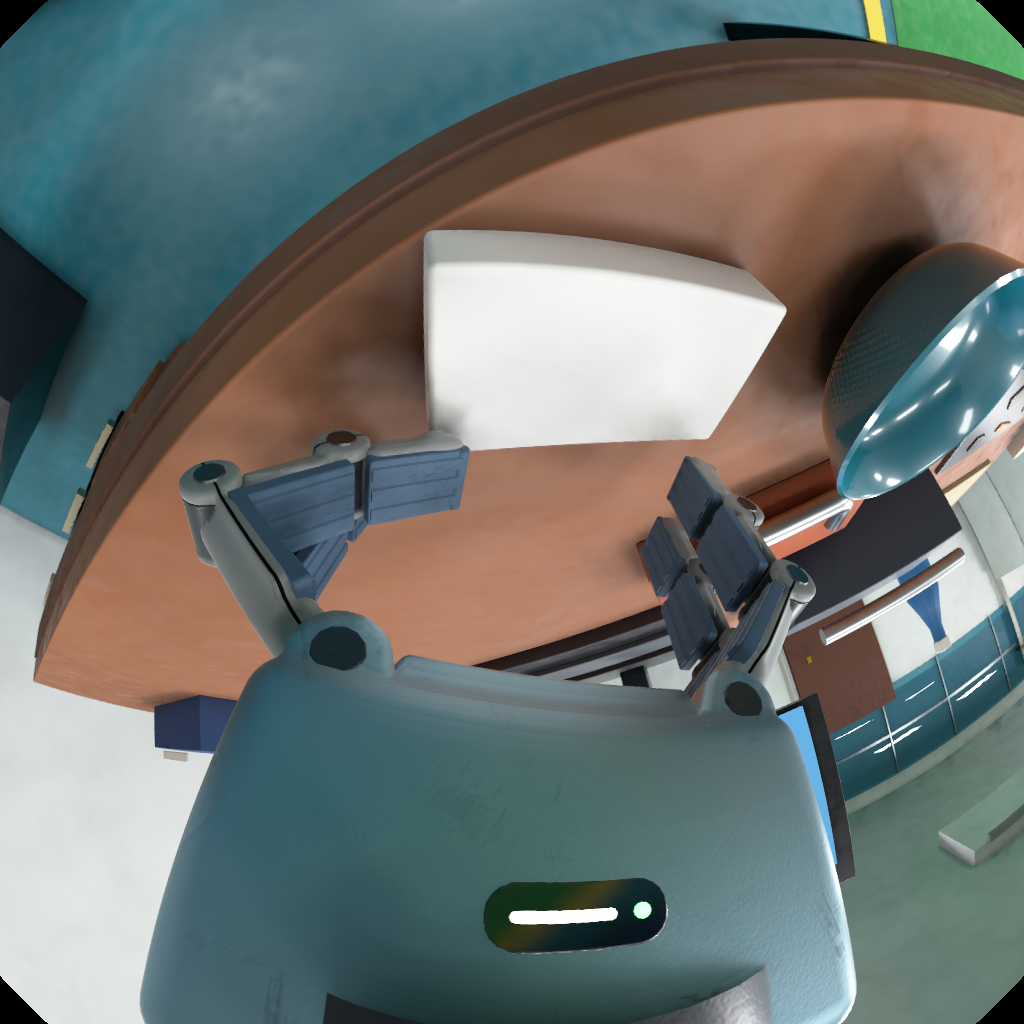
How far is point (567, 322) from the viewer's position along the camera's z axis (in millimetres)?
89

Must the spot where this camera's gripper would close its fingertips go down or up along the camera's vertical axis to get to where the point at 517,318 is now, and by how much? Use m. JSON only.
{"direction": "up", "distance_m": 0.033}

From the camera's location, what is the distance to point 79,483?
0.945m

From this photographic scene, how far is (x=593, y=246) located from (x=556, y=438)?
58mm

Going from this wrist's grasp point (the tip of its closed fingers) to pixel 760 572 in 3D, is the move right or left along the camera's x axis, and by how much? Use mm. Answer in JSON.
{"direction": "right", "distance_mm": 61}

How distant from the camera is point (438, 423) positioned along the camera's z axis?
0.110 metres

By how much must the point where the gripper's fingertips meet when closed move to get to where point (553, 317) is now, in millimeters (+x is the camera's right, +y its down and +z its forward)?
(4, -34, -61)

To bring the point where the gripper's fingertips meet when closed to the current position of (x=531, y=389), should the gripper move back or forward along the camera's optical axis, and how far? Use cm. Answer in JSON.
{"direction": "back", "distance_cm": 4.2}

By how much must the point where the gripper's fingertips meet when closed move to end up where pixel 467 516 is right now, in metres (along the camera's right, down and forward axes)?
(-0.027, 0.013, 0.051)

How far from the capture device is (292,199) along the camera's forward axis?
570mm

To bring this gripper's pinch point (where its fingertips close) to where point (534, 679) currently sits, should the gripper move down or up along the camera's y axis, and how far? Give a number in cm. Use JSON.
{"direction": "down", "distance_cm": 3.5}

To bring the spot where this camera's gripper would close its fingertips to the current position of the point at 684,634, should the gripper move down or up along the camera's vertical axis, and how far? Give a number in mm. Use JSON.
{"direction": "down", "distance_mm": 50}

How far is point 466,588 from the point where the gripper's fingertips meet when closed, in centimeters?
14.8

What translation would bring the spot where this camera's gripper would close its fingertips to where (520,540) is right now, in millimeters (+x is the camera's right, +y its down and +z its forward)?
(0, 26, 84)

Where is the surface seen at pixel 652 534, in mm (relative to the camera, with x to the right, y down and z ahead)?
(57, 9, 162)

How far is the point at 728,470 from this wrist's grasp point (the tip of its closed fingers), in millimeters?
134

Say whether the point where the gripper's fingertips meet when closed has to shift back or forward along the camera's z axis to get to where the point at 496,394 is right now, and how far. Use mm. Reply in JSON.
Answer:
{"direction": "back", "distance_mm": 43}

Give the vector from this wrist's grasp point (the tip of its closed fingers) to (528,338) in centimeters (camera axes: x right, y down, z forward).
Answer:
(-0.1, -3.0, -5.7)

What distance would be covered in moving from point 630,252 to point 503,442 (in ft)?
0.214

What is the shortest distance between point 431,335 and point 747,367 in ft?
0.312
